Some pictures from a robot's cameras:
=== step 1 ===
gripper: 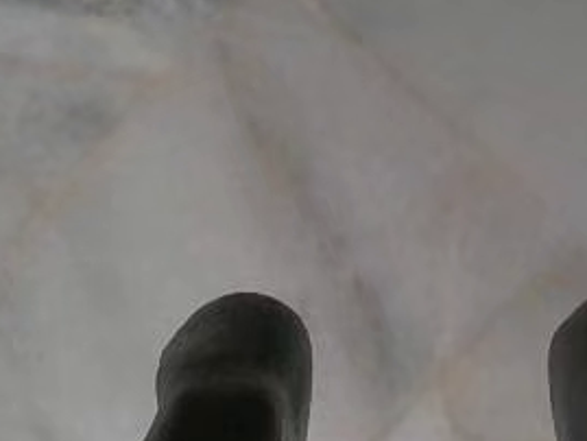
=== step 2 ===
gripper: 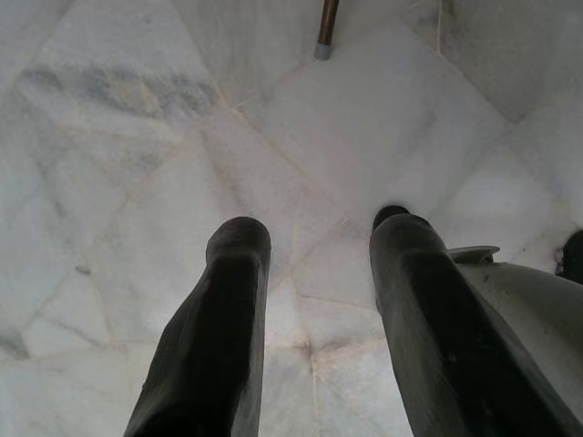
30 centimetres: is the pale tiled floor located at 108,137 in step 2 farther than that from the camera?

yes

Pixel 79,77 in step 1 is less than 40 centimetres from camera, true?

no

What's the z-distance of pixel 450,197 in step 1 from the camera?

about 60.5 centimetres

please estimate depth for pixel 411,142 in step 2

about 58.3 centimetres

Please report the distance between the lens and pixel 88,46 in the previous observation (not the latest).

about 66.6 centimetres

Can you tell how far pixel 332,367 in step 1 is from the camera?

about 61.9 centimetres

